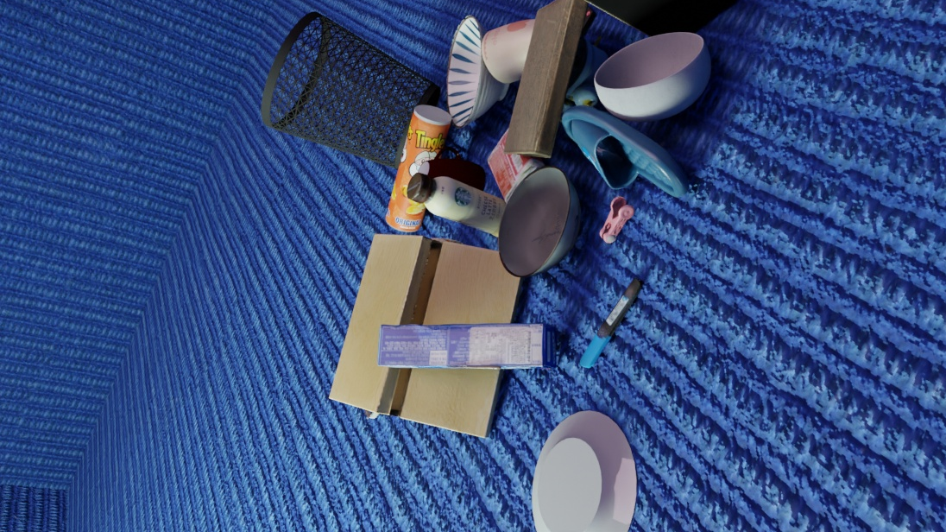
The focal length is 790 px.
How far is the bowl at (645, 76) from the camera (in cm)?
92.3
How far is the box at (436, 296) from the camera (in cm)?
110.1
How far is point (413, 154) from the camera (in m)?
1.294
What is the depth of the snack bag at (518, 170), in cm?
116.1
